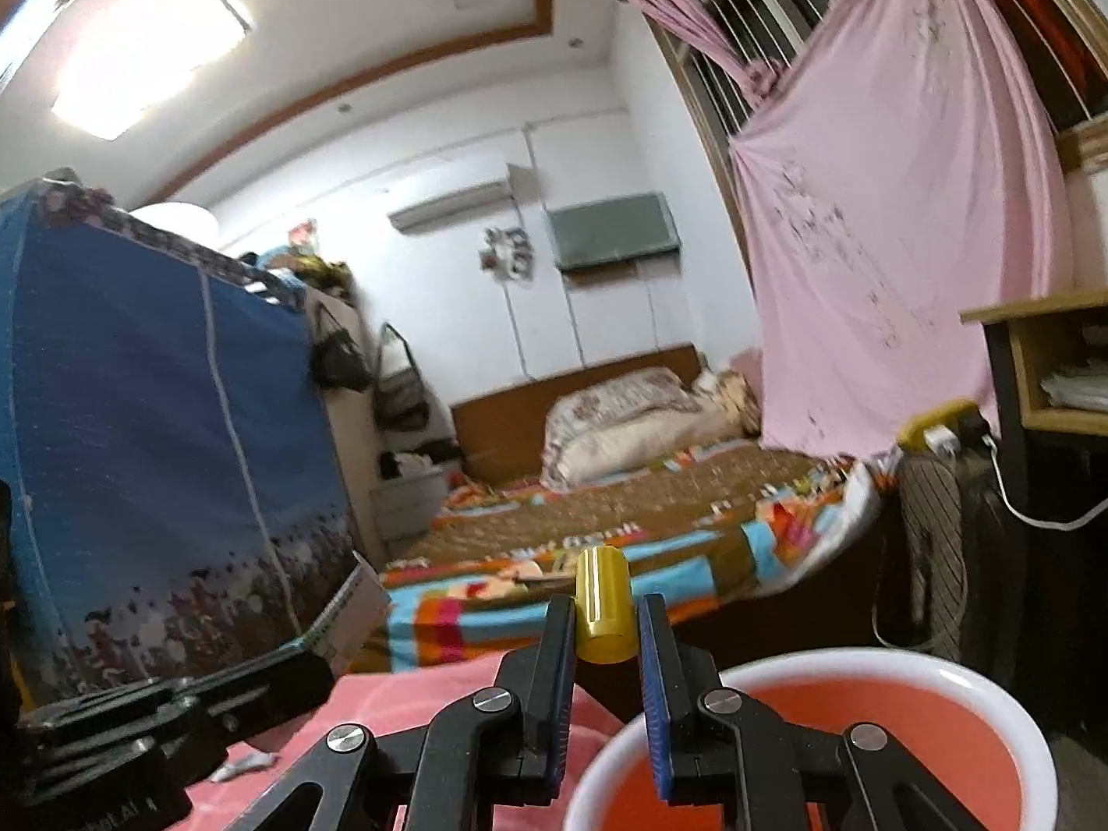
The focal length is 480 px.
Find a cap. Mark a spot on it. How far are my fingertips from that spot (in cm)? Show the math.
Where the fingertips would meet: at (602, 616), depth ≈ 12.9 cm
Cap: at (602, 603), depth ≈ 11.6 cm
Forward = object depth - fingertip depth = 11.6 - 12.9 = -1.3 cm
Right of the fingertips ≈ 0.0 cm
Down from the fingertips ≈ -0.7 cm
Distance = √(forward² + right² + down²) = √((-1.3)² + 0.0² + (-0.7)²) = 1.5 cm
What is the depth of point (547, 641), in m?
0.097
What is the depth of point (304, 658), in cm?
11.5
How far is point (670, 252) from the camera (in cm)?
264.0
